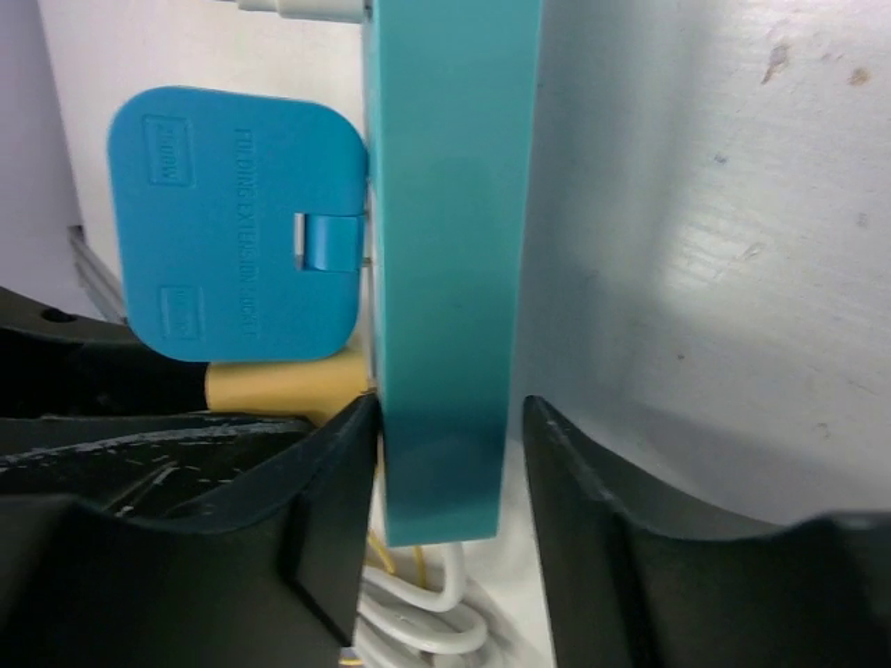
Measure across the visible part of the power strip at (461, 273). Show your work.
Real size ≈ 3.1 cm
Endpoints: (375, 273), (519, 273)
Apparent size = 519 - 375 = 144 px
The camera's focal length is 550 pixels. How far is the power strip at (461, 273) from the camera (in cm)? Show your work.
Depth = focal length · real size / apparent size = 550 · 3.1 / 144 = 11.8 cm
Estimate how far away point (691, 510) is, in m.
0.07
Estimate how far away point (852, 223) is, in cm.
10.6
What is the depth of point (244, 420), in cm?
13.9
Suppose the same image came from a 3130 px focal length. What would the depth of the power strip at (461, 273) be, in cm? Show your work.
Depth = focal length · real size / apparent size = 3130 · 3.1 / 144 = 67.4 cm
